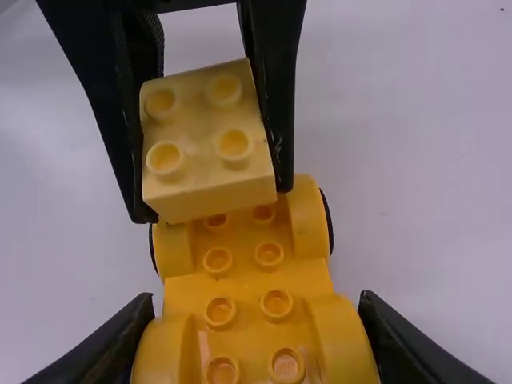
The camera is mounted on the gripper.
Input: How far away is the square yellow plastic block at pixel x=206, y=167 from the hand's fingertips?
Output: About 4.7 cm
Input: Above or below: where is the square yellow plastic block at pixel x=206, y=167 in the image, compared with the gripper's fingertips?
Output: Above
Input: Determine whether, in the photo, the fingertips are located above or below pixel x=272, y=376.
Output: Above
